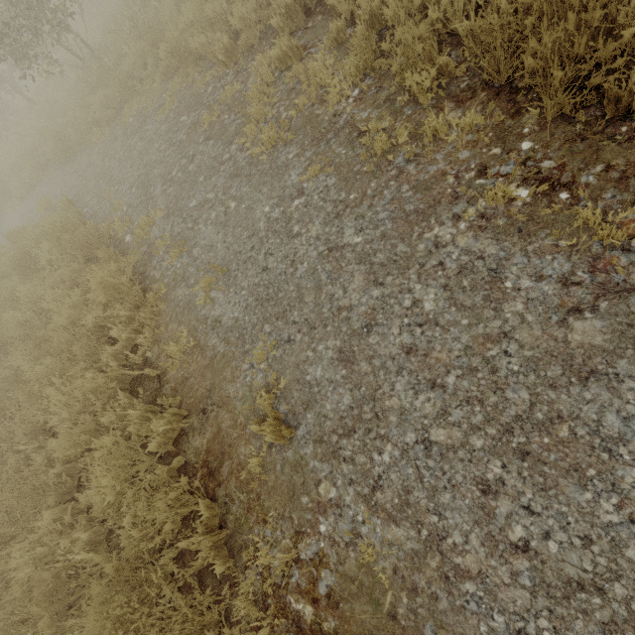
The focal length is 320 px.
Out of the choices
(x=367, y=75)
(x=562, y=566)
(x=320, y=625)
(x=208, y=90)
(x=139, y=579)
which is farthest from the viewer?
(x=208, y=90)

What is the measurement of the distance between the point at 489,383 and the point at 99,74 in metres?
14.0

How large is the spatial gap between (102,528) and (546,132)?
18.6 feet

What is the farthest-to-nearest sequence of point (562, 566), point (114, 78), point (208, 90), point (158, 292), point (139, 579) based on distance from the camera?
point (114, 78), point (208, 90), point (158, 292), point (139, 579), point (562, 566)

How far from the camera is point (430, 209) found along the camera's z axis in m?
2.81

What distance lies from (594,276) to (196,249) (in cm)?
440

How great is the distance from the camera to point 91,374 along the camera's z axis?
12.9 feet

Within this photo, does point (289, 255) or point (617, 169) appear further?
point (289, 255)

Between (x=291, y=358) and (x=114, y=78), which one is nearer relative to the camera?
(x=291, y=358)

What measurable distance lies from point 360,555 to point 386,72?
15.9ft

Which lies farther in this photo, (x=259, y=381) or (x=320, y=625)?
(x=259, y=381)

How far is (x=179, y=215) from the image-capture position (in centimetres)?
523

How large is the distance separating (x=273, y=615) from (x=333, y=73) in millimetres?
5898

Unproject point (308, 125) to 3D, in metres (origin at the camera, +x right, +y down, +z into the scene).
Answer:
(-0.13, -2.57, 4.24)

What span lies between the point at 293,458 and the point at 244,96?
590 cm

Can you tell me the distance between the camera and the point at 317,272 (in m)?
3.24

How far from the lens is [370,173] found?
132 inches

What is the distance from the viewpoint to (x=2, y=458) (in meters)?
4.88

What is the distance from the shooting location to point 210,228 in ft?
15.0

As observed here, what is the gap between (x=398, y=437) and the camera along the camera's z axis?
2.28m

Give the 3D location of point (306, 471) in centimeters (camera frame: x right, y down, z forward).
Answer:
(-9, 124, 255)

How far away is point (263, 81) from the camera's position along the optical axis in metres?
5.37

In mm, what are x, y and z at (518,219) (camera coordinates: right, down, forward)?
(1510, -735, 2387)
